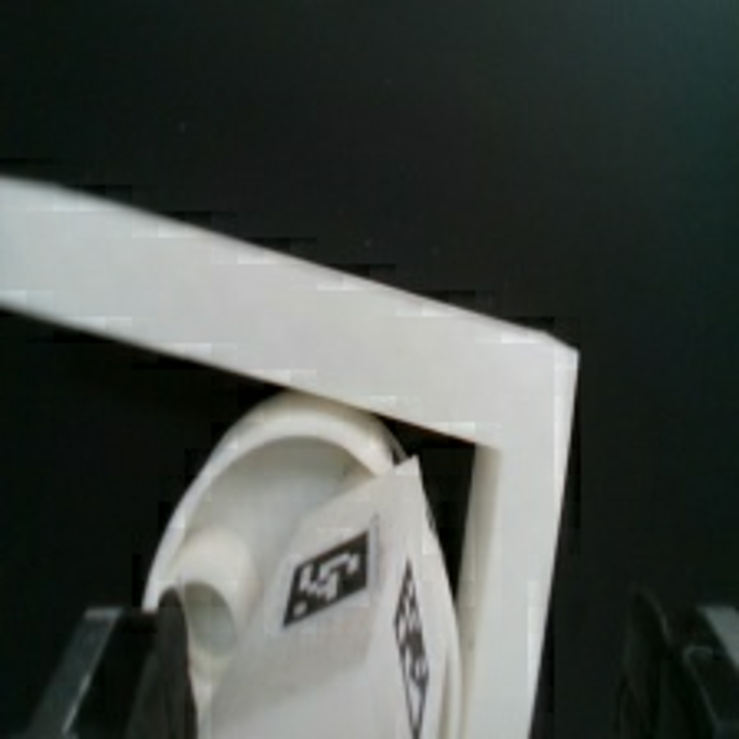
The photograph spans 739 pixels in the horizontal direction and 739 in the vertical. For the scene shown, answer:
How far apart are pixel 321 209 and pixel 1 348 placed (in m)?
0.11

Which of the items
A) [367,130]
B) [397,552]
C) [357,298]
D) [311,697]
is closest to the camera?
[311,697]

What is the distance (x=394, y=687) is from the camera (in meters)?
0.11

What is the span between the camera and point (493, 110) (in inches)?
6.97

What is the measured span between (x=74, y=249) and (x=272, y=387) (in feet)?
0.21

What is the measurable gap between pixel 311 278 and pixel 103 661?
9.0 centimetres

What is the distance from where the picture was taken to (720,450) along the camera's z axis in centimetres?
19.1

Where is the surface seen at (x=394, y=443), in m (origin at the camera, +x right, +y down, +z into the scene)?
(0.006, 0.015, 0.172)

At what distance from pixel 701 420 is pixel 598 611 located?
54 millimetres

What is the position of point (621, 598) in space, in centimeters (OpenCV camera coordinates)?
(9.2, 4.9, 19.4)

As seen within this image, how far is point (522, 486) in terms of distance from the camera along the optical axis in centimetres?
15.9

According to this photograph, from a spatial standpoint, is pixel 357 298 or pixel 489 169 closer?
pixel 357 298

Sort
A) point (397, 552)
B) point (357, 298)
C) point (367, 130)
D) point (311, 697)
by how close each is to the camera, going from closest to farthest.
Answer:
point (311, 697) → point (397, 552) → point (357, 298) → point (367, 130)

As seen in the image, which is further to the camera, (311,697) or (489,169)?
(489,169)

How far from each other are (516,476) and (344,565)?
6.1 centimetres

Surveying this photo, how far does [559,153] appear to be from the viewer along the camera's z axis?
179 millimetres

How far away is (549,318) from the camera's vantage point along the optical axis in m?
0.18

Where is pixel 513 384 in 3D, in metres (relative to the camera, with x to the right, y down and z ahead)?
(0.041, 0.003, 0.156)

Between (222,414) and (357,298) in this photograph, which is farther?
(222,414)

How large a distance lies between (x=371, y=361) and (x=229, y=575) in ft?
0.20

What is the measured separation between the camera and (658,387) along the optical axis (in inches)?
7.39

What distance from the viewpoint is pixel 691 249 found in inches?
7.23

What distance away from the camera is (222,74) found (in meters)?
0.17
